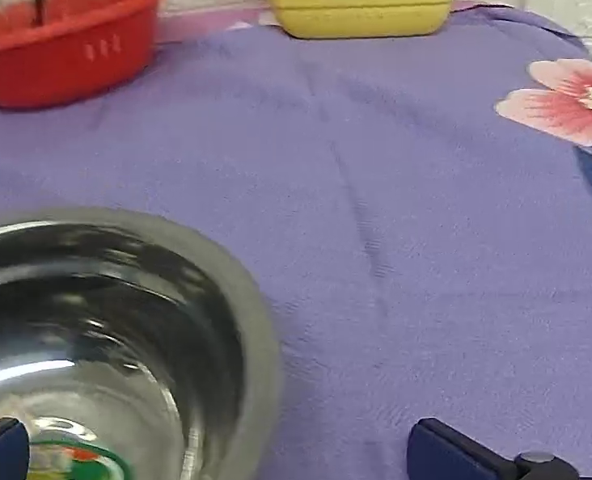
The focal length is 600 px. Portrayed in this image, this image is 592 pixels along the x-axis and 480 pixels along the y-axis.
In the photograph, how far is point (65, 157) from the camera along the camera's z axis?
12.64 inches

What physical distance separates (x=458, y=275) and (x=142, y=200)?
0.146 m

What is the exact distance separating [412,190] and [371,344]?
95 millimetres

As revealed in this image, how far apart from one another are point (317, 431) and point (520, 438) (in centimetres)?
5.8

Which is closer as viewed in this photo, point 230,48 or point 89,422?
point 89,422

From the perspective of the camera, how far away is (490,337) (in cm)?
18.7

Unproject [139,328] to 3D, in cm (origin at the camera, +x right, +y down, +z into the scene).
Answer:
(-4.2, 2.4, 15.9)

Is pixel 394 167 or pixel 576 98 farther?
pixel 576 98

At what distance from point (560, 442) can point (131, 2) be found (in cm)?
34.9

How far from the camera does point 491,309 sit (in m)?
0.198

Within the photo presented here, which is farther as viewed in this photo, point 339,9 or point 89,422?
point 339,9

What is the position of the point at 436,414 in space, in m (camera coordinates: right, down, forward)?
(0.041, 0.049, 0.165)

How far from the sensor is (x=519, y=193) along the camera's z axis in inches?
9.90

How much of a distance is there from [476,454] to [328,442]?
0.211 feet

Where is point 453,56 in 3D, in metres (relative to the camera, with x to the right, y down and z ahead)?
(0.112, -0.129, 0.402)

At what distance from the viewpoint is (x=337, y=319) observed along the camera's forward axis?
200 mm

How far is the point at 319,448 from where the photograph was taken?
0.159 m

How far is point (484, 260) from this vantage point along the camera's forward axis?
218 millimetres

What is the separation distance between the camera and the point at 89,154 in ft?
1.052

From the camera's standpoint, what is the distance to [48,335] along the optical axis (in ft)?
0.542

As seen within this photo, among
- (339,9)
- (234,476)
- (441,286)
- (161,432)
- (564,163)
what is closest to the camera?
(234,476)

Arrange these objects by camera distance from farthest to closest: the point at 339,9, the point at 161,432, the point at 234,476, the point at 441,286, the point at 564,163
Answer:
the point at 339,9 > the point at 564,163 > the point at 441,286 > the point at 161,432 > the point at 234,476
